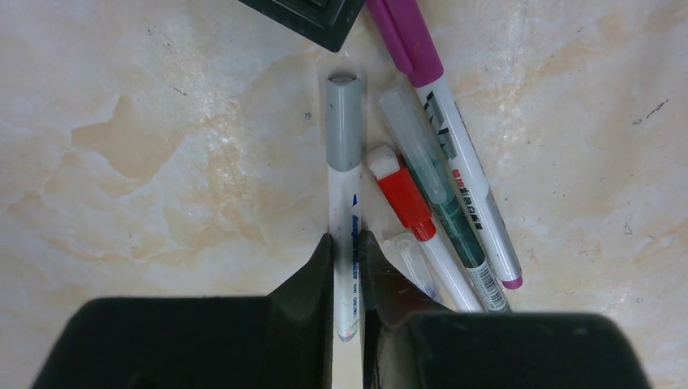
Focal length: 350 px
farther target (the spot at pixel (144, 52), the spot at pixel (556, 360)) = the spot at pixel (144, 52)
distance between the spot at pixel (654, 264) and the spot at pixel (474, 121) = 11.3 cm
the spot at pixel (504, 281) depth from viewpoint = 14.9 cm
